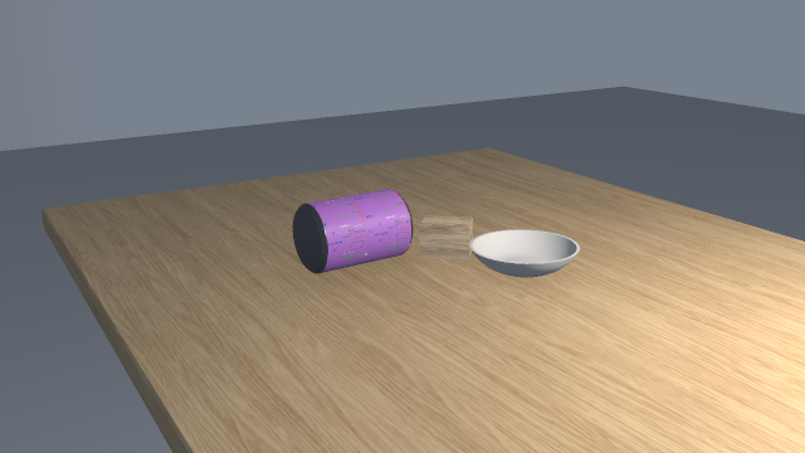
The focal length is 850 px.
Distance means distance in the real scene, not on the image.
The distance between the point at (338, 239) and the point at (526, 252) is 21.1 cm.
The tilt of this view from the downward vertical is 73 deg.
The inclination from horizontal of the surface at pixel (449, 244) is 90 deg.
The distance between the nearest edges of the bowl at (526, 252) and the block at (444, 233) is 0.6 cm.
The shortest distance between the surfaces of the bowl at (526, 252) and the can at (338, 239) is 6.2 cm.
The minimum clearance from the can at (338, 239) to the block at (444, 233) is 1.3 cm.
